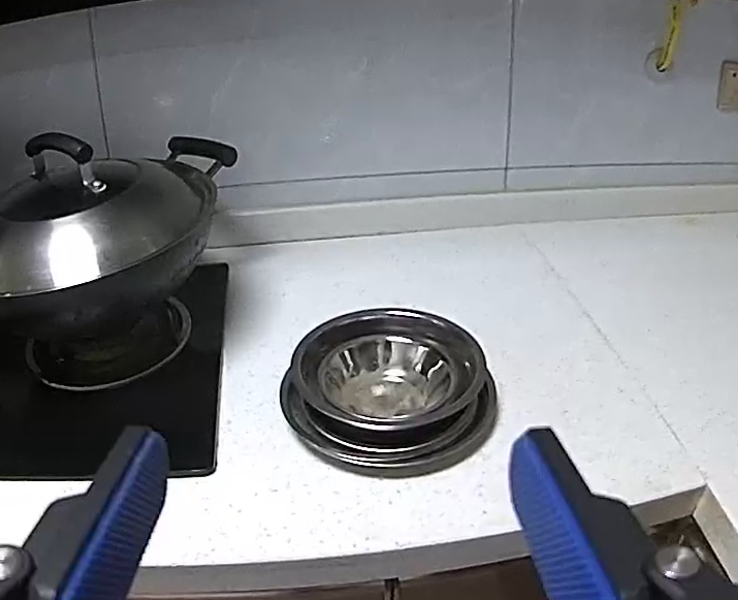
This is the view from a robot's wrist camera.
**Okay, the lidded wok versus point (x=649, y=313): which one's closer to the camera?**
The lidded wok.

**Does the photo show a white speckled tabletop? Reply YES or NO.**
YES.

